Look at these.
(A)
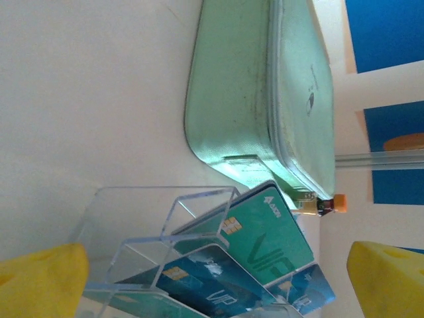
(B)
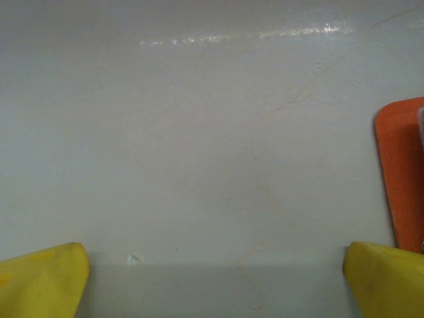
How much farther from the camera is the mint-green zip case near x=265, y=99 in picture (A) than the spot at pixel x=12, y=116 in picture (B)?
0.095 m
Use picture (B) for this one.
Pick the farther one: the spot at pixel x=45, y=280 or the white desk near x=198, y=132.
the white desk near x=198, y=132
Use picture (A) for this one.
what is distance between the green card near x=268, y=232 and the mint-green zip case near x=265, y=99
0.106 m
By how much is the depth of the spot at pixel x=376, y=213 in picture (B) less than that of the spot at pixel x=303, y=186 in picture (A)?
0.184 m
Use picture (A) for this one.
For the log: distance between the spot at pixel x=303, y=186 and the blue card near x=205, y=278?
0.182 m
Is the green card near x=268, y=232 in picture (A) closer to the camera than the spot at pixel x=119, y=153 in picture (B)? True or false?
false
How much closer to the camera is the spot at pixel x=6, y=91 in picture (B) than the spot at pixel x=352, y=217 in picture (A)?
0.633 m
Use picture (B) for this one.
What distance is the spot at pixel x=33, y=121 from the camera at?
0.105 m
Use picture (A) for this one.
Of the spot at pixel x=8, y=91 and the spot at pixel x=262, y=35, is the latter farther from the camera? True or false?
true
